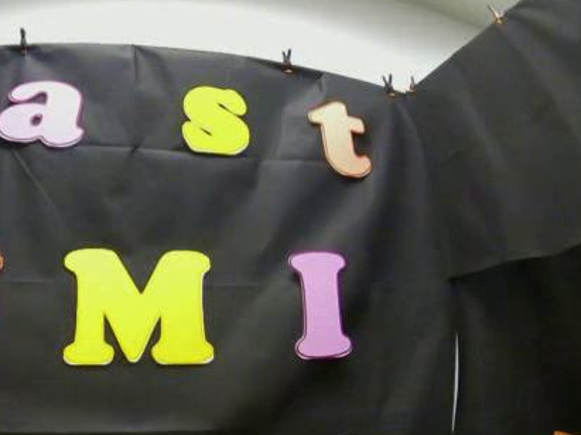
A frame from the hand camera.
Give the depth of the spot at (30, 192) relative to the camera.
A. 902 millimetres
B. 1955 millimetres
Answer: A
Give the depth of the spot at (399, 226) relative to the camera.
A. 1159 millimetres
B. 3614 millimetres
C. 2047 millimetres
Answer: A
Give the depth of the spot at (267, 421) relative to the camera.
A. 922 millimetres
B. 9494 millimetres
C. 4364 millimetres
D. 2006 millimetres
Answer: A
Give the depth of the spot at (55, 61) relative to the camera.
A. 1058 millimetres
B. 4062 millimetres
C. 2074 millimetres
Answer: A
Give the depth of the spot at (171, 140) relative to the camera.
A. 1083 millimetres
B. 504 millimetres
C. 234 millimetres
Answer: A
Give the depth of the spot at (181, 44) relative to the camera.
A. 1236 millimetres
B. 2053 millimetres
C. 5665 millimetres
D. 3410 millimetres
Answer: A
